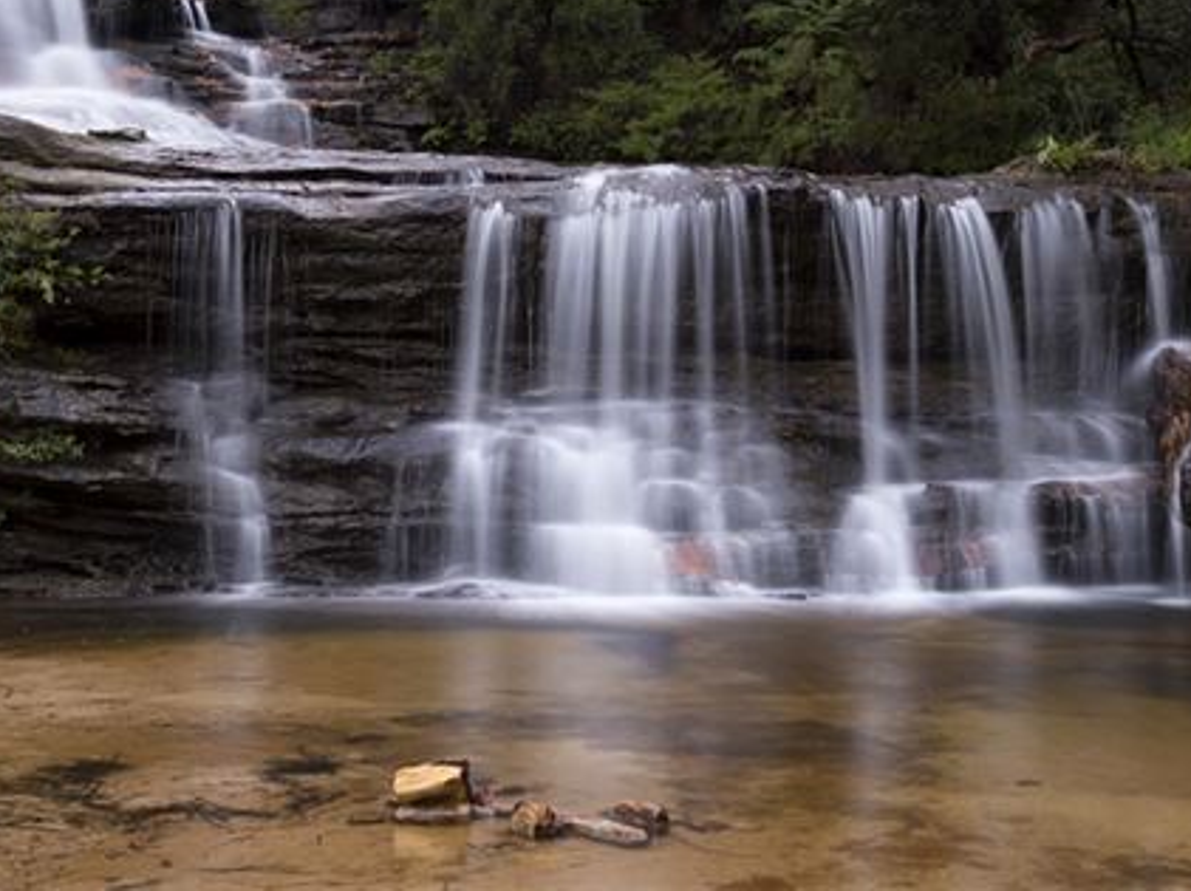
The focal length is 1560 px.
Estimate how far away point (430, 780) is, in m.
5.840
